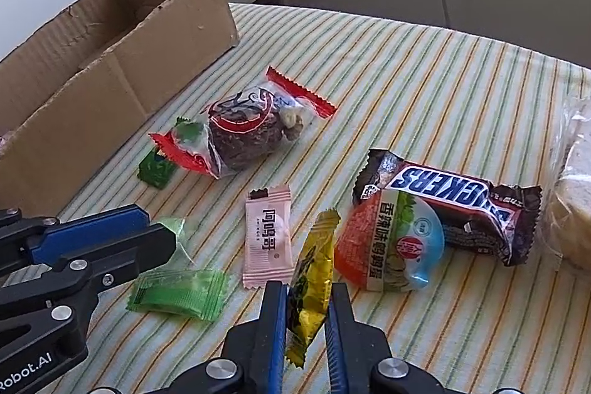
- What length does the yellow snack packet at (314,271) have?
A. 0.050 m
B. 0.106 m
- A
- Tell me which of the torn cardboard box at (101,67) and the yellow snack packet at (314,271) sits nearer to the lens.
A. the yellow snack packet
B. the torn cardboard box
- A
